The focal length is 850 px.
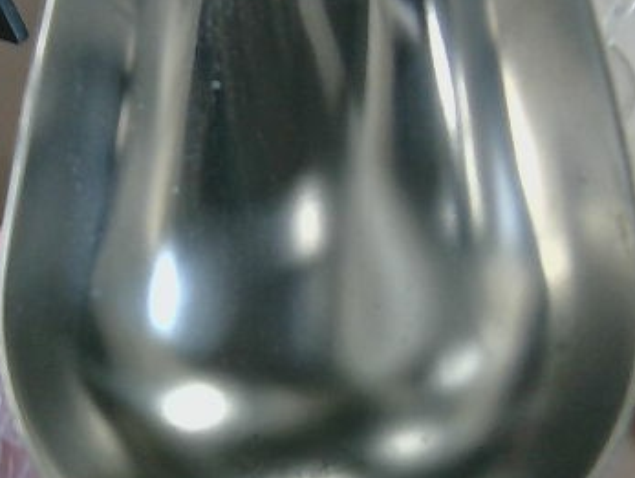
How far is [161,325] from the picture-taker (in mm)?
144

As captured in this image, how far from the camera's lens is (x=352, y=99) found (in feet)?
0.51

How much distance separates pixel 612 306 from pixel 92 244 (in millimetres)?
89

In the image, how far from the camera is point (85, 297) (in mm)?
138

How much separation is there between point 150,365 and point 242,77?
0.175ft

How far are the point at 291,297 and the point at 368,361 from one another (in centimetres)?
1.8

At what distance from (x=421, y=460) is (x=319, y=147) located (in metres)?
0.06

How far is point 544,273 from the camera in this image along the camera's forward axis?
0.500 feet

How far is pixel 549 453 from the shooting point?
0.14m

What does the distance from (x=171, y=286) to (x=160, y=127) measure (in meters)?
0.03

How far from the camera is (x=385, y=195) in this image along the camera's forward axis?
0.504 feet

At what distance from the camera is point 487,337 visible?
15.0 cm

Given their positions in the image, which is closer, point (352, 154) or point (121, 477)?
point (121, 477)

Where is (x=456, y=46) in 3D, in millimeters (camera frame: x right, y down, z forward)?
(24, -33, 152)

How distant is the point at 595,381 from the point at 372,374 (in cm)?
3.7

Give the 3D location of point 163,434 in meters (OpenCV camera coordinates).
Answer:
(-0.026, 0.033, 0.139)

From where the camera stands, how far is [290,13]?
155 millimetres

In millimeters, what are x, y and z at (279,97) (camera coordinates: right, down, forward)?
(-7, -25, 154)

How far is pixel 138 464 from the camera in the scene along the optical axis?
0.446ft
